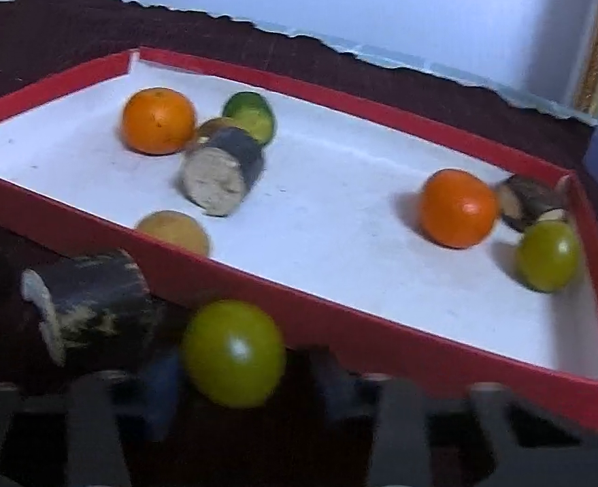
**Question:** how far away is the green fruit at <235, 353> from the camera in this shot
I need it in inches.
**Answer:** Depth: 5 in.

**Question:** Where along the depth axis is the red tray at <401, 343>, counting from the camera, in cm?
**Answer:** 15 cm or so.

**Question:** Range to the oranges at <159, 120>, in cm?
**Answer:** Its depth is about 26 cm.

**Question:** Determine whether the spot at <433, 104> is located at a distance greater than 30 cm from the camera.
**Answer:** yep

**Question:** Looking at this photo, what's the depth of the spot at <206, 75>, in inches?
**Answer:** About 13 in from the camera.

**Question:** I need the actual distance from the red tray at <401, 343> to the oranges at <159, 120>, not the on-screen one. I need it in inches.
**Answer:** Around 7 in.

